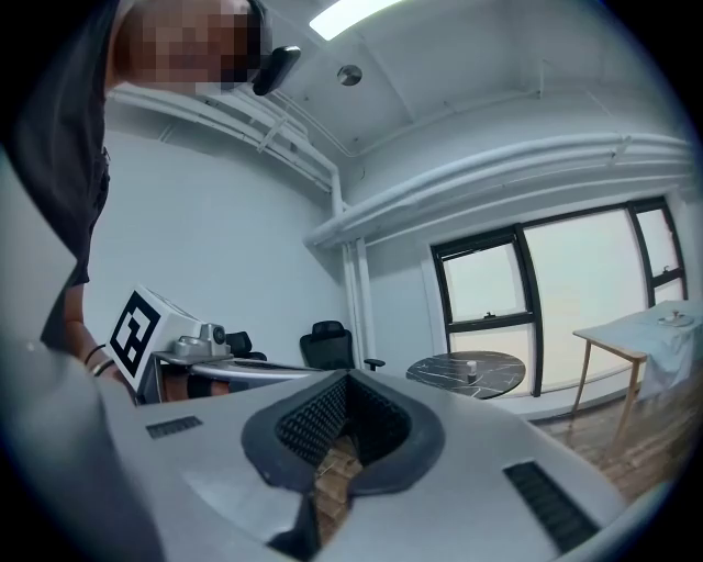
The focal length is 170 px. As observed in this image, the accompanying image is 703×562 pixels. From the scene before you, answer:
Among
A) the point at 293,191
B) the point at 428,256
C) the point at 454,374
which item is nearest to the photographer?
the point at 454,374

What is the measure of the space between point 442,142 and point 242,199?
198.2cm

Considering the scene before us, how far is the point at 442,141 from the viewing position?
123.8 centimetres

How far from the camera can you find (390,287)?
5.494 feet

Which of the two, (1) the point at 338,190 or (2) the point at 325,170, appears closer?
(1) the point at 338,190

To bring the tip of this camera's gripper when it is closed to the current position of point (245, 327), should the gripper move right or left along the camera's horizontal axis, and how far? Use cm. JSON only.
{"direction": "left", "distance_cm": 77.9}

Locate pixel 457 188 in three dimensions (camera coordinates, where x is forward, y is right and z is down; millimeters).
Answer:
(1024, 795, -742)

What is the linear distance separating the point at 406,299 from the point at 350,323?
1.985ft

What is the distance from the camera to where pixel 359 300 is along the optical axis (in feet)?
5.380

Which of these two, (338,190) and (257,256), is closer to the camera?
(257,256)

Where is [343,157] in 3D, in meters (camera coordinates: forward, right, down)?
(1.822, -0.111, -1.658)

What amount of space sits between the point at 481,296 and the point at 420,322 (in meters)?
0.710

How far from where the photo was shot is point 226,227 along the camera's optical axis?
42.37 inches

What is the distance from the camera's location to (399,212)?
4.285 ft

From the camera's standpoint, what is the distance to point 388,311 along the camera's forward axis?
166.9 centimetres

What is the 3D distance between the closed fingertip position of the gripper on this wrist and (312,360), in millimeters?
1448

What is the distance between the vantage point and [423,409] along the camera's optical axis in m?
0.060

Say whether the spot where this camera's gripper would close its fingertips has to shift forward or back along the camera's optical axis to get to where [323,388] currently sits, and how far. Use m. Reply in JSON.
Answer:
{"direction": "back", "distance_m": 0.021}

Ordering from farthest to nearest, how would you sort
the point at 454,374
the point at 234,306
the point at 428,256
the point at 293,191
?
the point at 293,191, the point at 428,256, the point at 234,306, the point at 454,374

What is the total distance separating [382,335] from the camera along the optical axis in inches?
66.35

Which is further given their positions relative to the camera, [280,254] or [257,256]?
[280,254]

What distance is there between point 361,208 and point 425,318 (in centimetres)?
112.2

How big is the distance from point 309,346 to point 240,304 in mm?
681

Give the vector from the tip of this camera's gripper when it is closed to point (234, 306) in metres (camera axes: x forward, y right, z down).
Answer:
(0.951, -0.843, 0.094)

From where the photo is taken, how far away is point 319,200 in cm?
199.5

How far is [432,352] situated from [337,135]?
2637 mm

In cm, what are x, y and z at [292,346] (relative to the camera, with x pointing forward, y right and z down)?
(137.3, -52.0, 52.7)
